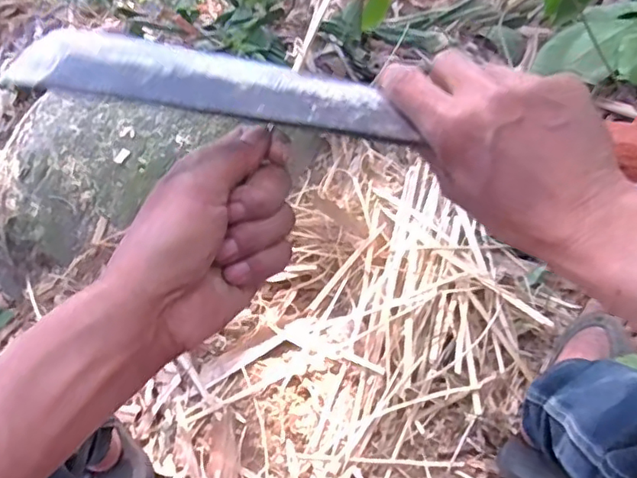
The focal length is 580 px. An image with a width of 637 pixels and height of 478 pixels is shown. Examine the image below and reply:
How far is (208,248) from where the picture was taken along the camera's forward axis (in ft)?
0.854

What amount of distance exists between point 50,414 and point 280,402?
1.598ft

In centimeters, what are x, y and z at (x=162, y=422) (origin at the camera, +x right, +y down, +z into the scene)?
(-19.5, 23.0, 71.1)

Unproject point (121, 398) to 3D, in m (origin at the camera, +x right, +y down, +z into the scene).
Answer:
(-0.091, 0.074, 0.263)

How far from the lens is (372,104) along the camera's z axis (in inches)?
12.01

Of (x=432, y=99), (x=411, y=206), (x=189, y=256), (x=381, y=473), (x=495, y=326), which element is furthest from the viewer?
(x=411, y=206)

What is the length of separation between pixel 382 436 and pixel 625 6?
0.885 metres

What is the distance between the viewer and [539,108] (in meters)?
0.278

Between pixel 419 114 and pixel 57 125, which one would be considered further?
pixel 57 125

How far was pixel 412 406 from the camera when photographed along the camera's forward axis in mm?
676

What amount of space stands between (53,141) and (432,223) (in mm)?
554

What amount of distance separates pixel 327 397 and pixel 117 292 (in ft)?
1.632

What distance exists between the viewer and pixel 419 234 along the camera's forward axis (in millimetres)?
816

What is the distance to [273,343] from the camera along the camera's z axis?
2.479 ft

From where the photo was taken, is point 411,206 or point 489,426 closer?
point 489,426

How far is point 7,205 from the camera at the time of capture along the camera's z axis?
0.821m

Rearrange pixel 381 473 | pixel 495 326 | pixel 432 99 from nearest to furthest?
pixel 432 99 → pixel 381 473 → pixel 495 326

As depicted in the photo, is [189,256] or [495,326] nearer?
[189,256]

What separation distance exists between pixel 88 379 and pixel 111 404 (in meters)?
0.020

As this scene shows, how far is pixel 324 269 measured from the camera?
802mm

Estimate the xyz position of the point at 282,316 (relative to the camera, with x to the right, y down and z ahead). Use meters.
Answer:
(-0.049, 0.105, 0.784)

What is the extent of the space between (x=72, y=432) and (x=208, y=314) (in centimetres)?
8.0

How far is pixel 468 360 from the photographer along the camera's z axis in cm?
70.4
